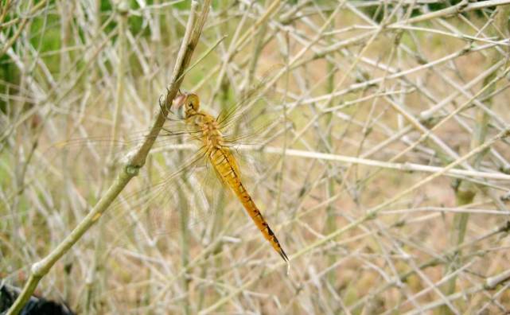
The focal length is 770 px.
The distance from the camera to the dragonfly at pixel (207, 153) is 17.8 cm.
